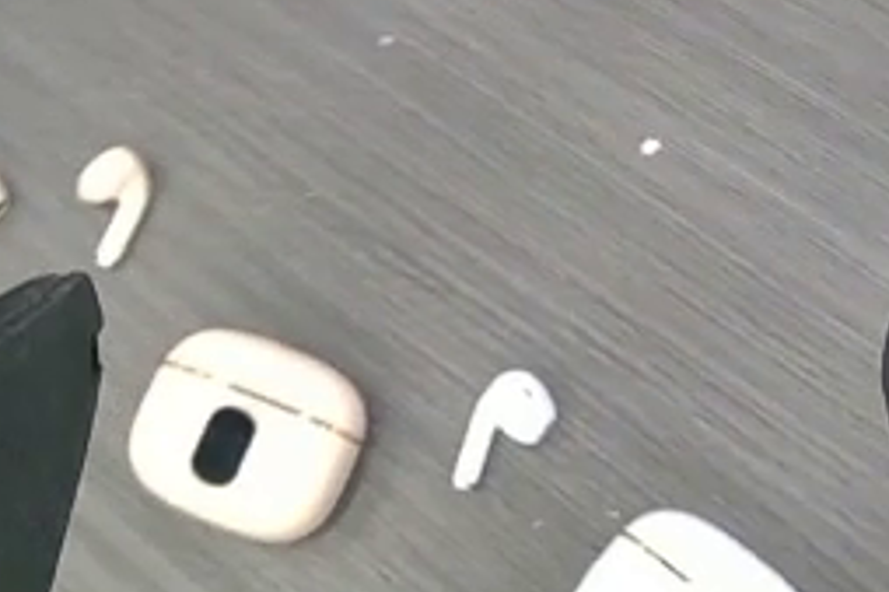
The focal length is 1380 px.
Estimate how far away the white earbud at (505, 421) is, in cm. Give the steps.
Physical span ≈ 3.1 cm
Opposite edges: (452, 474), (542, 385)
Span in pixels = √((542 - 452)² + (474 - 385)²) = 127 px
Distance = focal length × physical span / span in pixels = 1380 × 3.1 / 127 = 33.7 cm
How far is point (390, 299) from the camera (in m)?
0.354
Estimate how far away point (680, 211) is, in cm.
35.7
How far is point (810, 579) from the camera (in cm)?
31.9
